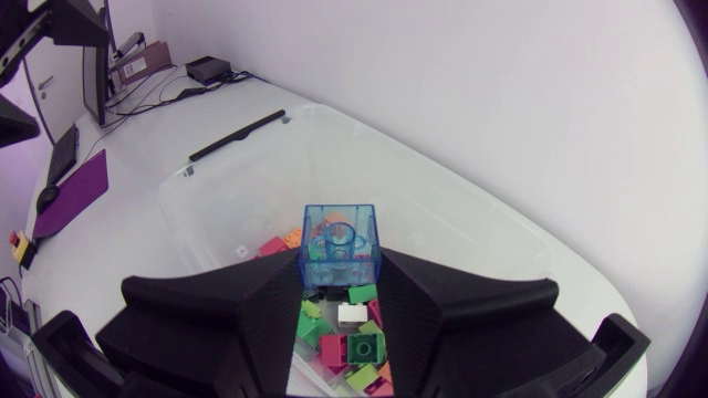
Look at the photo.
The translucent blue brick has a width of 3.2 cm.
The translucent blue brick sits 10.2 cm from the camera.
